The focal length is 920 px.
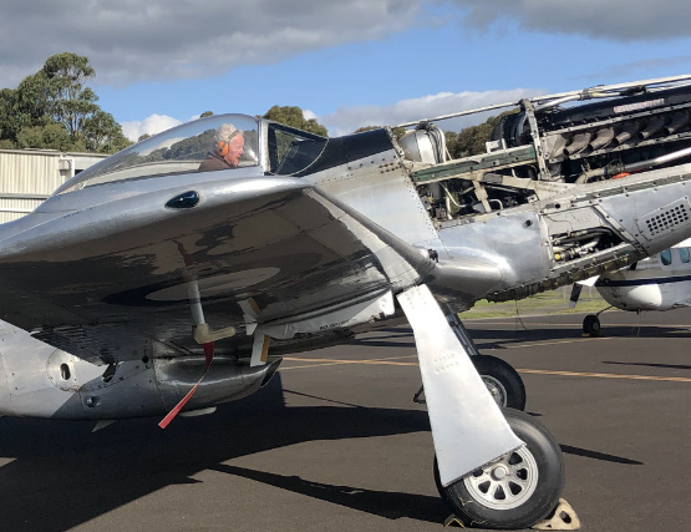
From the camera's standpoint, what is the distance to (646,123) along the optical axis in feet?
25.8

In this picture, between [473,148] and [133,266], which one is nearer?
[133,266]

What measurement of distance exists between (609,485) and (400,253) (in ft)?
8.64

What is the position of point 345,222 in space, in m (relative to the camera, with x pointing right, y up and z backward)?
(-0.01, 0.24, -5.21)

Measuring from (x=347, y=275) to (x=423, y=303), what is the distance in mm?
599

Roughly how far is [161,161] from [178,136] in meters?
0.27

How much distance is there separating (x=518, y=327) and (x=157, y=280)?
19.9m

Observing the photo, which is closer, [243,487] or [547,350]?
[243,487]

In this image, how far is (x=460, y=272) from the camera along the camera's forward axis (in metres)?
7.22

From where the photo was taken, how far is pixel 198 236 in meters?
4.56

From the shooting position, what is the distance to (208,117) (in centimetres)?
715

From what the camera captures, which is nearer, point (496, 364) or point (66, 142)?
point (496, 364)

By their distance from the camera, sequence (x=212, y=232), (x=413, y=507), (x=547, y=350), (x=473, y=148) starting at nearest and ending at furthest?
(x=212, y=232) < (x=413, y=507) < (x=473, y=148) < (x=547, y=350)

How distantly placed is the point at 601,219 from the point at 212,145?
311 centimetres

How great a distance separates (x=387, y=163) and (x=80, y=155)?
29.5 m

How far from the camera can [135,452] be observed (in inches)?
351

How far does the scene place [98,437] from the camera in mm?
9761

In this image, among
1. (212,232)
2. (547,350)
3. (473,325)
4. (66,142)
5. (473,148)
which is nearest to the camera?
(212,232)

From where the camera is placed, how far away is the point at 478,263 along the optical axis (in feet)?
24.3

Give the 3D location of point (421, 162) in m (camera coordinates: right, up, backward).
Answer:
(0.57, 0.81, -7.49)

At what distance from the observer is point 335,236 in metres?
5.29

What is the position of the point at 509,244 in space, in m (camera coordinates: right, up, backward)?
(1.26, 0.16, -7.56)

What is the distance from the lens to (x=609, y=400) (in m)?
12.0
